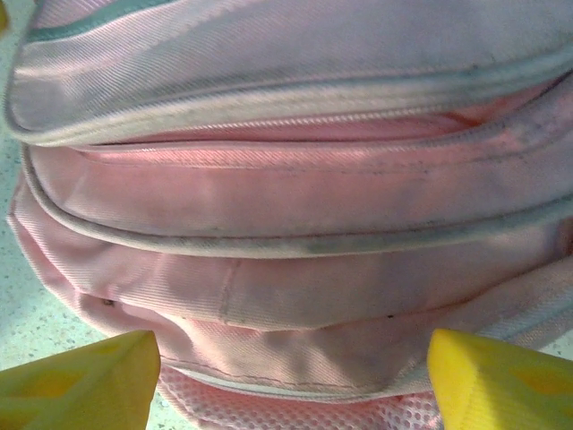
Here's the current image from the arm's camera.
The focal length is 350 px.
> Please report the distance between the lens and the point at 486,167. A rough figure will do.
Roughly 0.11 m.
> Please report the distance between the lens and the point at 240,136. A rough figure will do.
Roughly 0.12 m.
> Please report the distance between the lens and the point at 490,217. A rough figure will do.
Roughly 0.11 m.
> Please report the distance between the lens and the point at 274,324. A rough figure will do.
Roughly 0.12 m.
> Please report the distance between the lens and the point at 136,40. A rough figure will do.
Roughly 0.13 m.
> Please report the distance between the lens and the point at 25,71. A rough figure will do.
Roughly 0.14 m.
